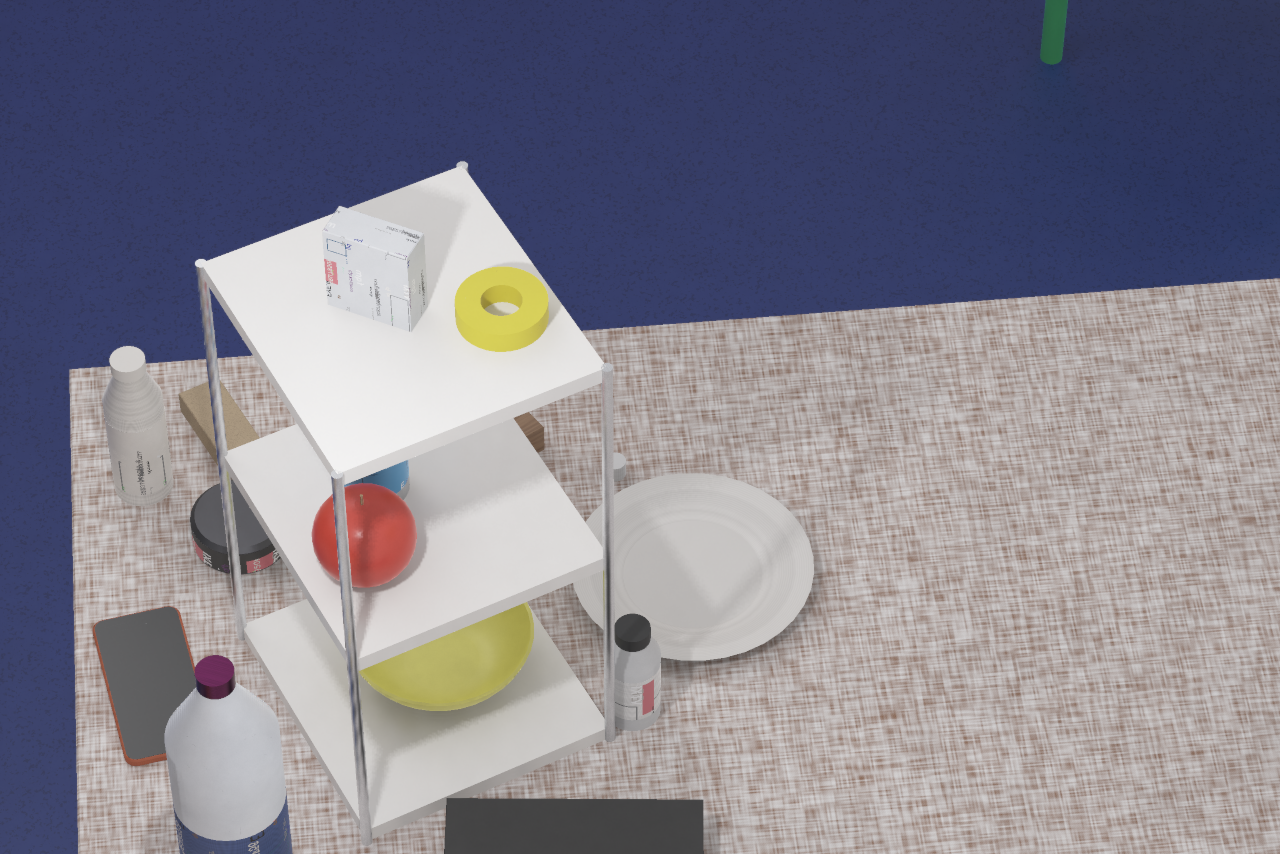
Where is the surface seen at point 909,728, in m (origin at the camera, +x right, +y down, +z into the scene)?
(0.225, 0.251, 3.516)

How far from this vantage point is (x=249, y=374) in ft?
12.398

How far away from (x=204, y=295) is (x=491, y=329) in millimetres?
245

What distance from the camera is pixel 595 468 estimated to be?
3.705 metres

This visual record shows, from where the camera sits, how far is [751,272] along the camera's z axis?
510.8cm

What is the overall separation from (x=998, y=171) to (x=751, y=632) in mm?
1760

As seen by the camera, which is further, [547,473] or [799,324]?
[799,324]

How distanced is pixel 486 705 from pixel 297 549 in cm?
26.4

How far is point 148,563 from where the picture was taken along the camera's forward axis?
3634 mm

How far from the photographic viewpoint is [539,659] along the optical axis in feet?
11.631

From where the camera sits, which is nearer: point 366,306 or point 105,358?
point 366,306

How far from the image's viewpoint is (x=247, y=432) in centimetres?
370.0

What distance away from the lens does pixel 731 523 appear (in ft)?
11.994

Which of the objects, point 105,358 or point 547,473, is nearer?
point 547,473

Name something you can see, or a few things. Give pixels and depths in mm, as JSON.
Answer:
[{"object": "bottle", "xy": [226, 768], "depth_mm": 3188}]

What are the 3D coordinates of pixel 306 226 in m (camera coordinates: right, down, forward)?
(-0.258, -0.155, 3.263)

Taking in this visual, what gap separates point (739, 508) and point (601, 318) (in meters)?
1.417

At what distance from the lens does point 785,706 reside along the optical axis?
3531 millimetres
